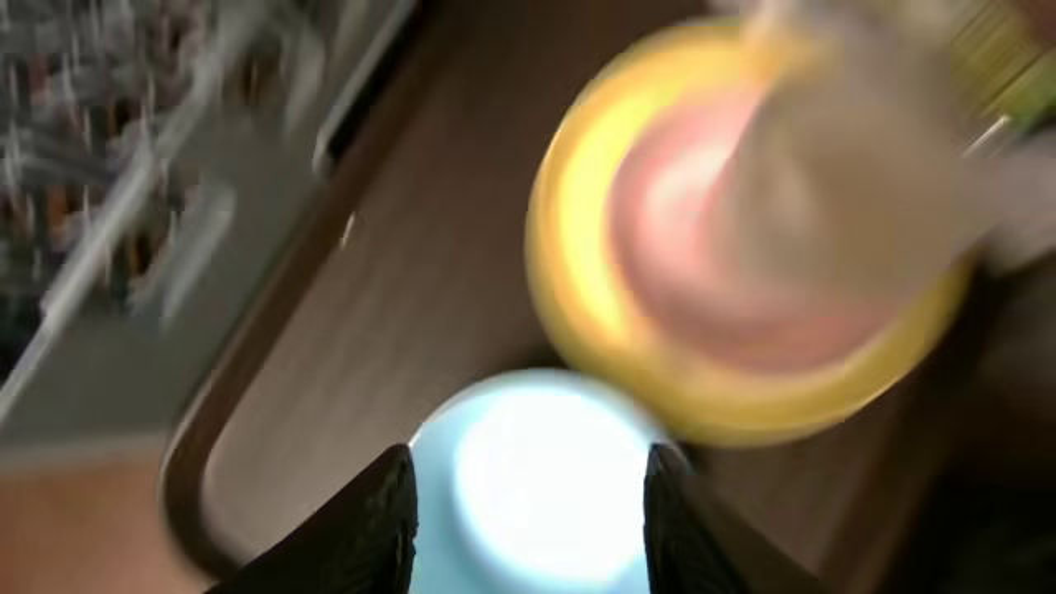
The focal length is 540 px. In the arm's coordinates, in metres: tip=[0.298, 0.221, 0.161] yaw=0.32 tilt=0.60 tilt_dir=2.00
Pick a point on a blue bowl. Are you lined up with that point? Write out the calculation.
Blue bowl: at (537, 477)
Going straight down, the gripper lands at: (548, 428)
Gap right in the image ≈ -0.005 m
Gap up in the image ≈ -0.022 m
Image right, in the arm's axes = (cos(yaw), sin(yaw)) = (cos(0.32), sin(0.32)) = (0.949, 0.315)
Image up, in the arm's axes = (-sin(yaw), cos(yaw)) = (-0.315, 0.949)
Move = gap right · image right + gap up · image up = -0.005 · (0.949, 0.315) + (-0.022) · (-0.315, 0.949) = (0.002, -0.022) m
Goal = tip + move = (0.298, 0.221) + (0.002, -0.022) = (0.300, 0.199) m
Length of the move = √(0.002² + (-0.022)²) = 0.022 m
Lined up (within 0.02 m)? 0.022 ≥ 0.02, so no
